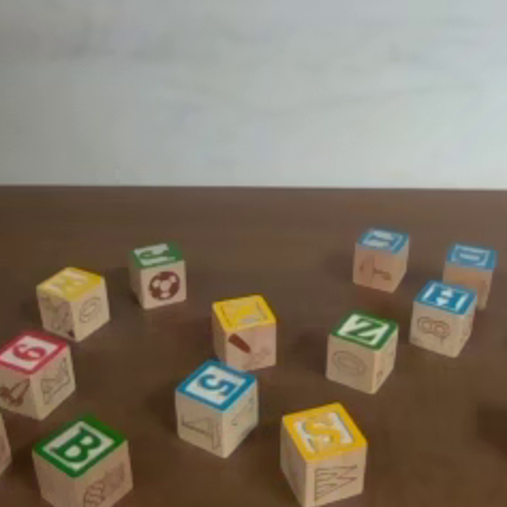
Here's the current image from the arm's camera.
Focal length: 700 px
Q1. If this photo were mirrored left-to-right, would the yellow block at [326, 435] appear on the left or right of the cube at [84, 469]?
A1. left

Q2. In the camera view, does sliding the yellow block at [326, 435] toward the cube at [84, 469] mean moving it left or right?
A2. left

